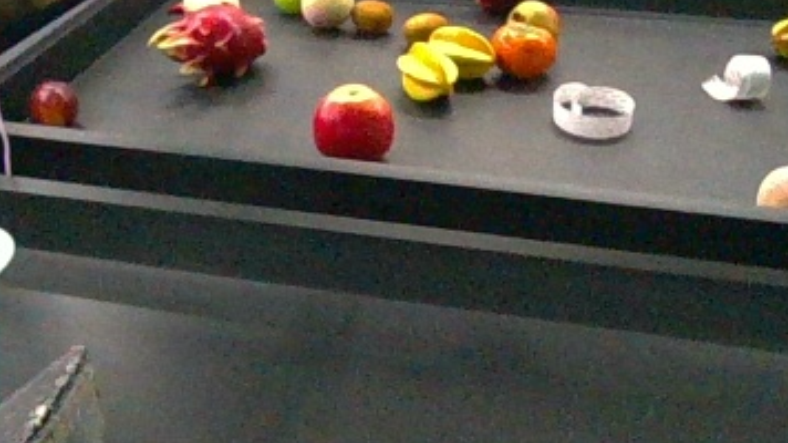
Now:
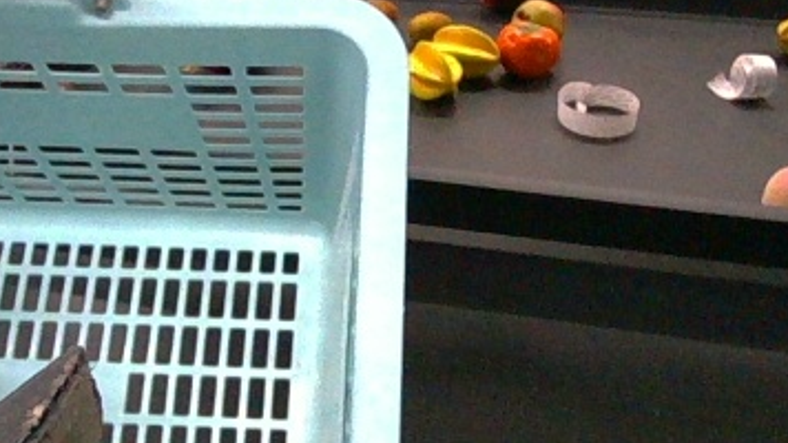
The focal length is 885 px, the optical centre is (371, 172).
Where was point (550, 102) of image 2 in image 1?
[545, 104]
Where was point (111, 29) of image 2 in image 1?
moved
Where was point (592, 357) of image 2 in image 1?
[587, 357]
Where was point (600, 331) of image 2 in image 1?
[596, 331]
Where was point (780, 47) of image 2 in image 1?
[774, 48]
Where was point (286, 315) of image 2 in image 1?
moved
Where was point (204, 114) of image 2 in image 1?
moved
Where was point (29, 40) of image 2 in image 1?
moved
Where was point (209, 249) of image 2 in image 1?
moved
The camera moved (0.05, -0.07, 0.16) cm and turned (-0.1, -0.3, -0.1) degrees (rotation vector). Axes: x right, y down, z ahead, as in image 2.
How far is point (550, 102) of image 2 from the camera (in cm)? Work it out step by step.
Same point in image 1: (545, 104)
Lens distortion: small
Corrected for the turn = (545, 104) rotated by (0.1, 0.3, 0.1) degrees = (550, 103)
Shift in y = 103 − 102 = 1 px, too small to triangulate
Depth by eye ≈ 113.9 cm
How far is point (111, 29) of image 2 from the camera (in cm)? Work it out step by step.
Same point in image 1: it moved, so can't triangulate
Depth by eye ≈ 36.2 cm
